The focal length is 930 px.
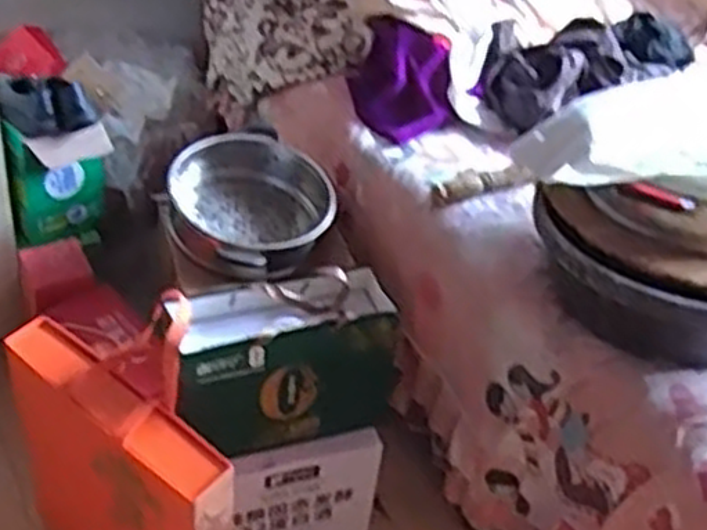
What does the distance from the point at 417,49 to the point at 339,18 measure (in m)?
0.222

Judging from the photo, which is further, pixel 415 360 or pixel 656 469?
pixel 415 360

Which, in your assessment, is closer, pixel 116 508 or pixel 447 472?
pixel 116 508

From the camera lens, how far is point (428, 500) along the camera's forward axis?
185.6 cm

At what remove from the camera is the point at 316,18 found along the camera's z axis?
6.957ft

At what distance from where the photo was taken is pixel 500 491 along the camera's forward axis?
1.712m

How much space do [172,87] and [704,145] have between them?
1.351 m

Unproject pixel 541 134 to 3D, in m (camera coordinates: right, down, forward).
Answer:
(0.292, -0.206, 1.496)

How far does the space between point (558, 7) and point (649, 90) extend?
0.712 metres

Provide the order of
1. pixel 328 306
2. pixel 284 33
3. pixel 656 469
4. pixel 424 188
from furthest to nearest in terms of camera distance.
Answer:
pixel 284 33 → pixel 424 188 → pixel 328 306 → pixel 656 469

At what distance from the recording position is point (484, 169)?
182.1cm

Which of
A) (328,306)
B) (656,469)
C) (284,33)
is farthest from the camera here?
(284,33)

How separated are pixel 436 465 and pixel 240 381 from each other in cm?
57.6

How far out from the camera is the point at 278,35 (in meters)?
2.144

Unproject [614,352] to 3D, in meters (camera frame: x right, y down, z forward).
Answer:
(0.385, 0.128, 1.456)

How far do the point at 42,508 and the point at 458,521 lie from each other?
30.47 inches

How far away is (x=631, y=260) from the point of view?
1374mm

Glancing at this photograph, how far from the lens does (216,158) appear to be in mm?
1945

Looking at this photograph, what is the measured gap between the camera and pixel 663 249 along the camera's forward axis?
1352 mm

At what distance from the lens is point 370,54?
2.084 metres

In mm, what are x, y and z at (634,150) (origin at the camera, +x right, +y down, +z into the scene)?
(402, -168, 1396)

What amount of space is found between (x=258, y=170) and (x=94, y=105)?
0.404 meters
